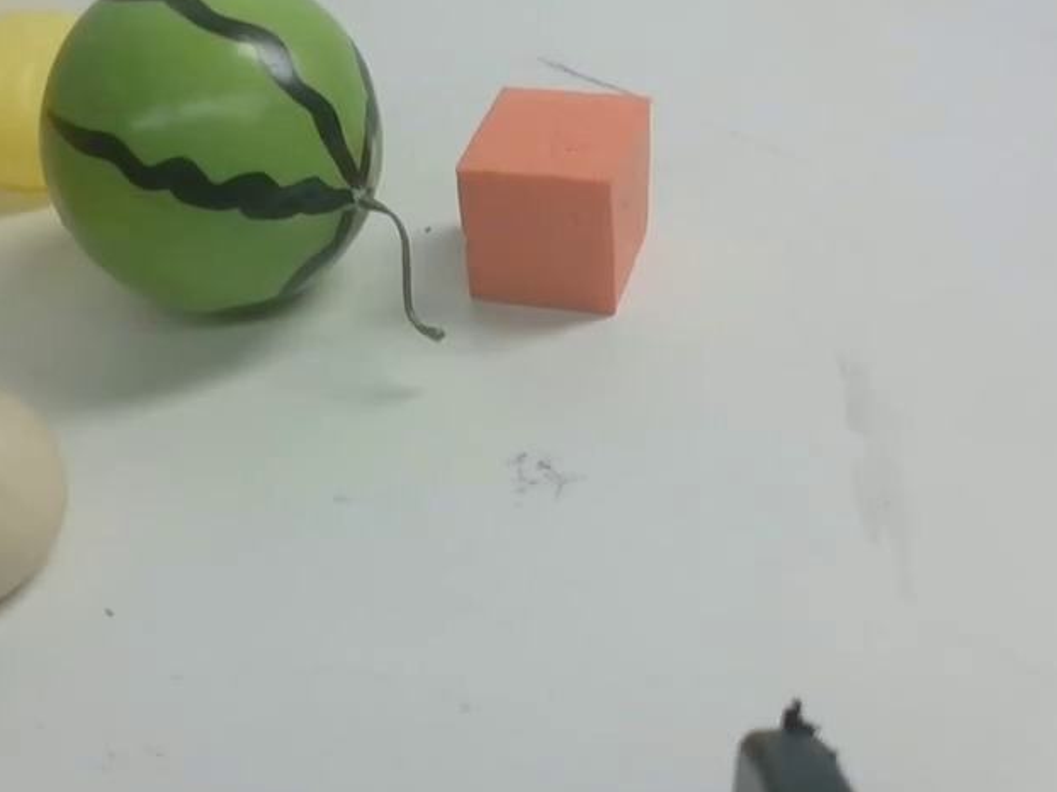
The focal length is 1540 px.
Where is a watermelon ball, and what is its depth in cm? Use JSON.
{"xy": [209, 118], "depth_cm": 31.8}
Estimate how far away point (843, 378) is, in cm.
32.4
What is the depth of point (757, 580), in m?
0.290
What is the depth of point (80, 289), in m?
0.386
